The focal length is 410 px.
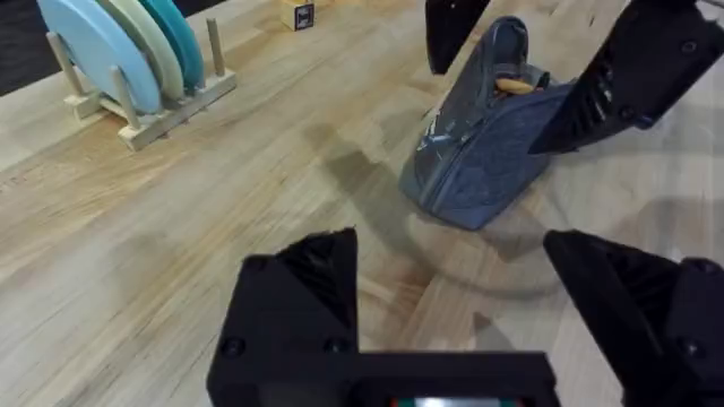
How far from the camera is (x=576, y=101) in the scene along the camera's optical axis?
0.23m

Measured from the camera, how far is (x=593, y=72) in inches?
8.69

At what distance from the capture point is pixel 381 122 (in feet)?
1.35

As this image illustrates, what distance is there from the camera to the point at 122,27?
11.66 inches

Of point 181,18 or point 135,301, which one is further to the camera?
point 181,18

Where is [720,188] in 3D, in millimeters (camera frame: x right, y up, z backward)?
(360, 19, -411)

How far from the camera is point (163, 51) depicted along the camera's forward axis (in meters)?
0.31

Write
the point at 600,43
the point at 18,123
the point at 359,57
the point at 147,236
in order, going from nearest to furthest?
the point at 147,236 < the point at 18,123 < the point at 359,57 < the point at 600,43

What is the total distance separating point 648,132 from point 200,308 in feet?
1.61

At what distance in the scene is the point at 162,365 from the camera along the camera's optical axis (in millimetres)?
239

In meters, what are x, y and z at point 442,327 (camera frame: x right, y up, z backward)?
(0.056, -0.080, -0.277)

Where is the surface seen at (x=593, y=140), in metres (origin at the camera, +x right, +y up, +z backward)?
(0.131, 0.037, -0.229)

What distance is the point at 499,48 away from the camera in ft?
1.34

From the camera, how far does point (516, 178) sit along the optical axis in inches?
13.05

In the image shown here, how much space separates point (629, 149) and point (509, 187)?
199 millimetres

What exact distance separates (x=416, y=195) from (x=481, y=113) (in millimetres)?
78

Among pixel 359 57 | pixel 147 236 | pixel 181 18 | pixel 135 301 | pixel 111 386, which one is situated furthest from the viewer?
pixel 359 57

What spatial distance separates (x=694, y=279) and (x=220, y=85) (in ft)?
1.27

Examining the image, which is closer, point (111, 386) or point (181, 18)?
point (111, 386)

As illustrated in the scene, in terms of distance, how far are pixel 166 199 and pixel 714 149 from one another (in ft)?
1.84

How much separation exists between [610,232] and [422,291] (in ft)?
0.61

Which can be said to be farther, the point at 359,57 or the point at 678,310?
the point at 359,57

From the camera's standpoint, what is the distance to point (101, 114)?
1.212 feet
